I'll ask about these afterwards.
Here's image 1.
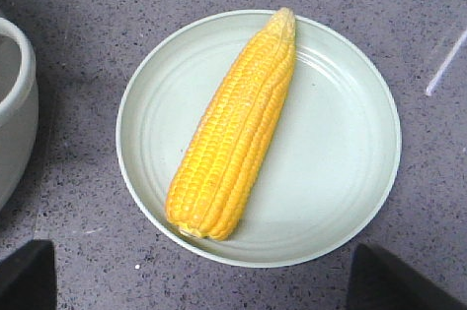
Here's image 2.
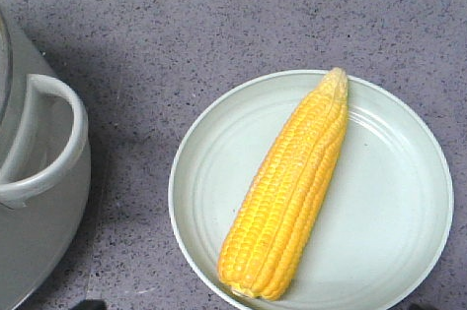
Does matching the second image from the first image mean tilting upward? yes
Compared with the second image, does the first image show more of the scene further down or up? down
